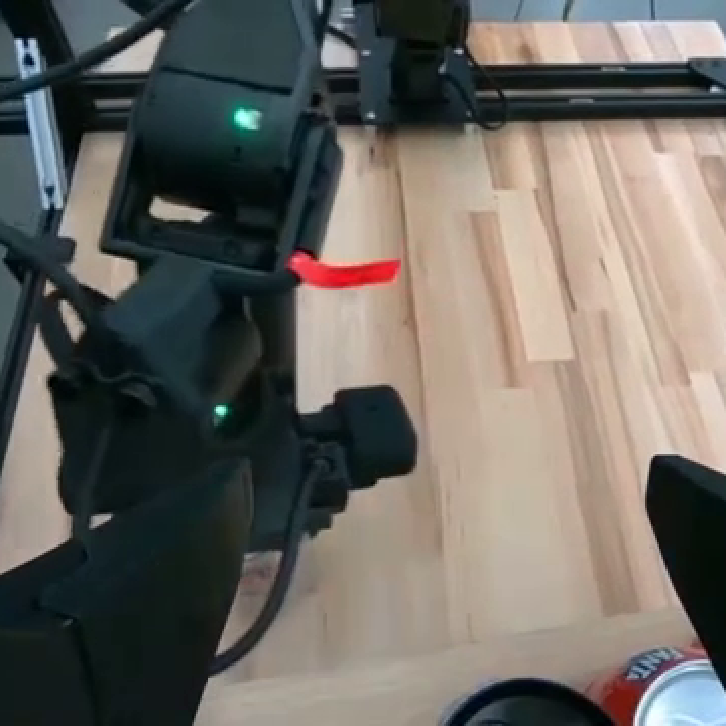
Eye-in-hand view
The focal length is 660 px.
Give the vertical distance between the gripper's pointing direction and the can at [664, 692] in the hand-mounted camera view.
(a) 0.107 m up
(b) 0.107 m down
b
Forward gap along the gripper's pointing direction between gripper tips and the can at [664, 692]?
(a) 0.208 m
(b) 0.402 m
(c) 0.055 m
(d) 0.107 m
c
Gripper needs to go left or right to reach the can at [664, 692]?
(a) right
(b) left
a
